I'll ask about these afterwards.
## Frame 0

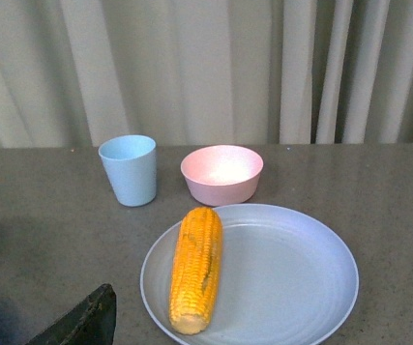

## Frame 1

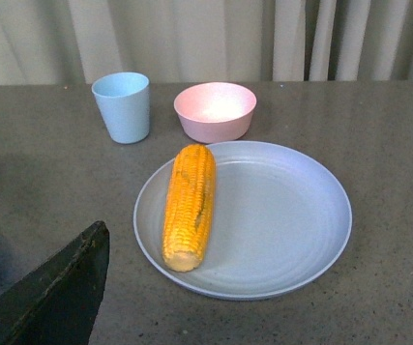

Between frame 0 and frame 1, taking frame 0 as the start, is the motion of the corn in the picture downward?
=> No.
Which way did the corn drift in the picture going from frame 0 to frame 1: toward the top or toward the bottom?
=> Toward the top.
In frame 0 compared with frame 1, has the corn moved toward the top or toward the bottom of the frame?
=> Toward the bottom.
